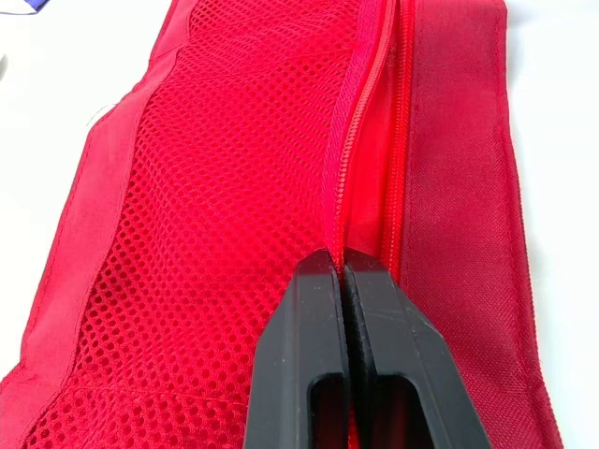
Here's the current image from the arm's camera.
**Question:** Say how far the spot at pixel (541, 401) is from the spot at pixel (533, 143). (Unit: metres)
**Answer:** 0.075 metres

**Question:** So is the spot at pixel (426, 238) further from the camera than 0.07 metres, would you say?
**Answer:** Yep

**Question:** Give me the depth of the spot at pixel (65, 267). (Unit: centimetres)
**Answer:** 15.0 centimetres

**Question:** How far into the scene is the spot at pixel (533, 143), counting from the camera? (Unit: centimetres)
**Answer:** 11.5 centimetres

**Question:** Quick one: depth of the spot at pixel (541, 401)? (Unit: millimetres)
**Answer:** 88 millimetres

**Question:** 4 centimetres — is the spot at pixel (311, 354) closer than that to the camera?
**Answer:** Nope

